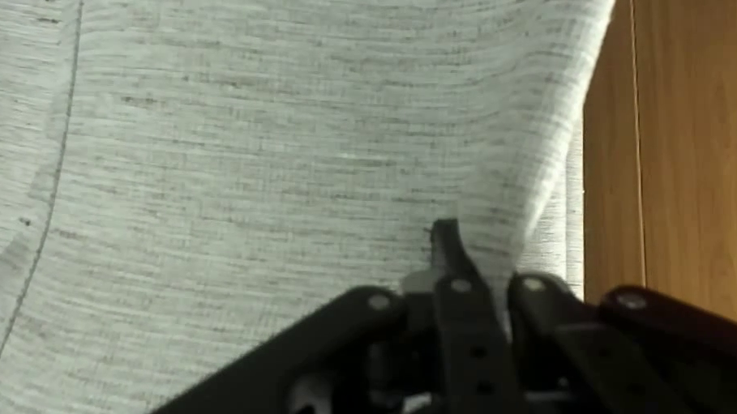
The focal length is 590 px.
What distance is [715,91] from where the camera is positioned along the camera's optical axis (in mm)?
1234

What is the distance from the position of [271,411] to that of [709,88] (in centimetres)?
138.6

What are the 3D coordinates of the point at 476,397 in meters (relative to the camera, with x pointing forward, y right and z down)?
(0.089, 0.016, 0.028)

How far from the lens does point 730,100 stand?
3.970 ft

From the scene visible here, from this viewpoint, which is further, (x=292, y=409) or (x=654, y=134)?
(x=654, y=134)

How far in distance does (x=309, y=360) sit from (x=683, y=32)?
1423mm

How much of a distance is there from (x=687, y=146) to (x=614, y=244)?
0.991ft

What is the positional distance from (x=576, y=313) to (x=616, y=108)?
4.818ft

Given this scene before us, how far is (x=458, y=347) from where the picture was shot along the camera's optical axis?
0.10m

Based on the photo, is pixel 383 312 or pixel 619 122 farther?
pixel 619 122

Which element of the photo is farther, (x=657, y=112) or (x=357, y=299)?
(x=657, y=112)

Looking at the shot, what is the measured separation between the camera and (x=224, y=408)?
0.301ft

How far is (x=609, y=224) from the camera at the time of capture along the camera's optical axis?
4.903 feet

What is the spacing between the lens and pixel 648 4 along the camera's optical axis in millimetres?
1351

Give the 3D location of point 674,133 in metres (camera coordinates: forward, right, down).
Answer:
(1.321, 0.669, -0.163)

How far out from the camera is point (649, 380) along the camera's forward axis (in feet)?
0.31

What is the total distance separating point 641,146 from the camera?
4.579 feet

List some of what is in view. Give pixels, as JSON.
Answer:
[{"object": "curtain", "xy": [283, 91]}]
